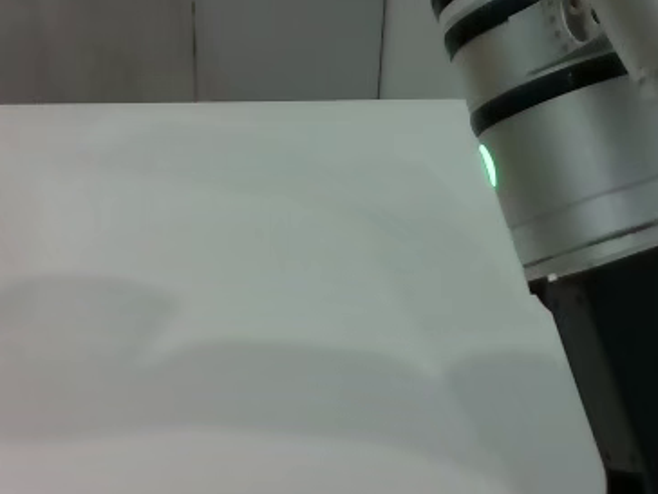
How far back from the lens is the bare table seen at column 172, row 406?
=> It's 45.1 cm away.
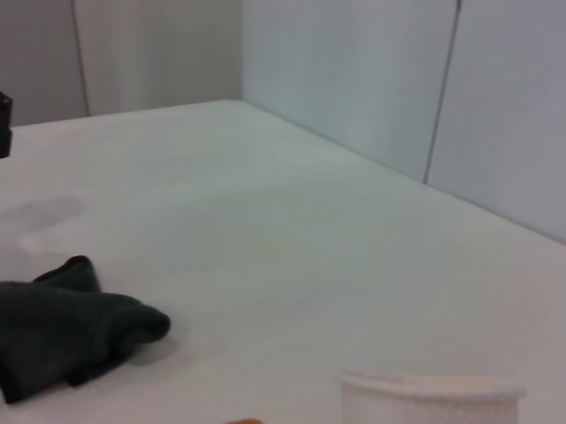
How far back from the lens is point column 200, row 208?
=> It's 49.9 cm away.
